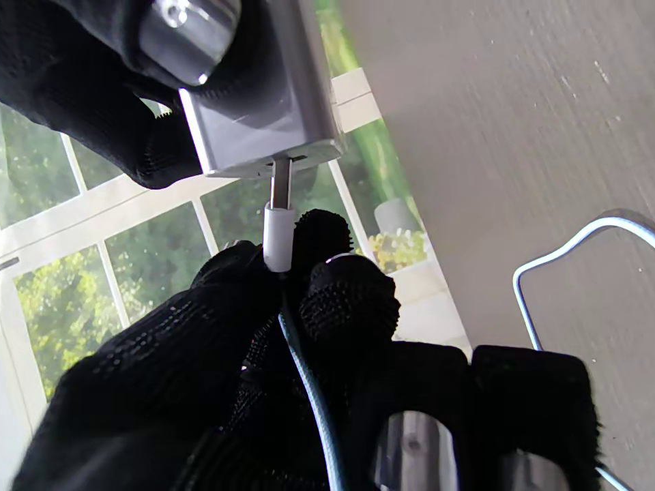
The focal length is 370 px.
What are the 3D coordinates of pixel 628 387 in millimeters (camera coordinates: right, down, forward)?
(152, 72, 187)

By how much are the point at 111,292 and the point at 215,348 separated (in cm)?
54.8

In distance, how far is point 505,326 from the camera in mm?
319

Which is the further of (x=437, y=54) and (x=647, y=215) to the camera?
(x=437, y=54)

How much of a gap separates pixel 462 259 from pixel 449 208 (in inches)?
2.19

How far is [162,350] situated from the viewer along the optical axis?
65 mm

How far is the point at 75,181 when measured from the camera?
0.538m

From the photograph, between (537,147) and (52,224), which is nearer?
(537,147)

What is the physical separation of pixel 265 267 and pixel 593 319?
0.190 metres

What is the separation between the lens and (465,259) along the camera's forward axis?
363mm

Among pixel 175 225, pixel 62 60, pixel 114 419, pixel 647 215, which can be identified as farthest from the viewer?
pixel 175 225

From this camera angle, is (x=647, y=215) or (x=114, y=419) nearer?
(x=114, y=419)

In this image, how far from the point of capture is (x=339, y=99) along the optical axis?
53.4cm

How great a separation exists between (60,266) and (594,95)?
0.637m

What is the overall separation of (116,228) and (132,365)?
547mm

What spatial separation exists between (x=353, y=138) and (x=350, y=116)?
32 millimetres

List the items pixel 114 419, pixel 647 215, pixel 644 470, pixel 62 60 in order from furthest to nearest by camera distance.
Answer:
1. pixel 644 470
2. pixel 647 215
3. pixel 62 60
4. pixel 114 419

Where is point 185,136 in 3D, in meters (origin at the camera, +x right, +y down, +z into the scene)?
(-0.047, -0.036, 0.125)

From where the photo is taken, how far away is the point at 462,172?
0.303 meters

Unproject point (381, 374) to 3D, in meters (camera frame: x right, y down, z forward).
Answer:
(0.010, 0.023, 0.066)

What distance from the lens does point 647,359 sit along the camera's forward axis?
16.7 cm

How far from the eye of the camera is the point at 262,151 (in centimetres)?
9.5

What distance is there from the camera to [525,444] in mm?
59
